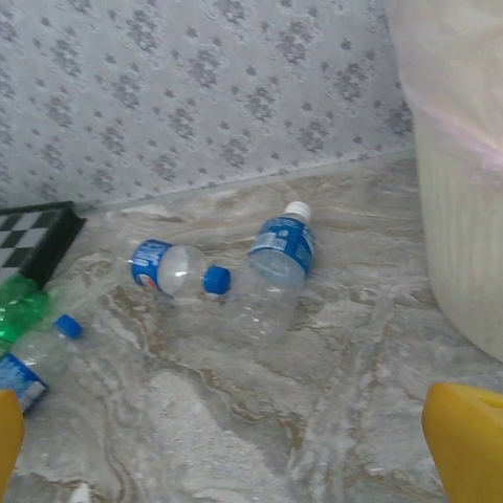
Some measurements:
Query: Does nudging the white cap at pixel (299, 209) toward the right edge of the picture mean closing in on the blue cap at pixel (218, 277) sideways?
Result: no
Query: Which direction would be a mistaken instruction for sliding from the blue cap at pixel (218, 277) over to the white cap at pixel (299, 209) in this image, left or right?
Result: left
